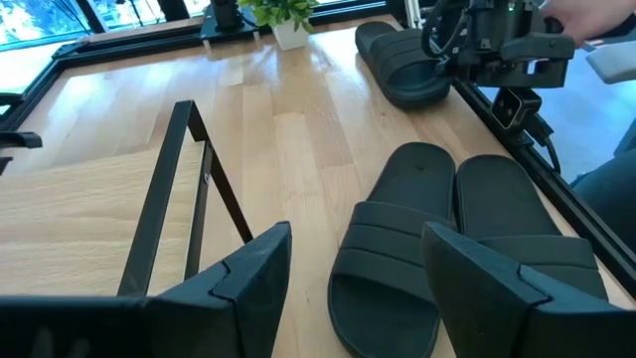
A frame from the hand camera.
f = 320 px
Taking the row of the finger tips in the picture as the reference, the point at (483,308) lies below it.
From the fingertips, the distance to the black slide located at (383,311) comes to 16.5cm.
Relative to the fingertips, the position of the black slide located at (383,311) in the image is lower.
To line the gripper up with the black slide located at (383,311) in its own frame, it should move 3.7cm to the right and 12.4cm down.
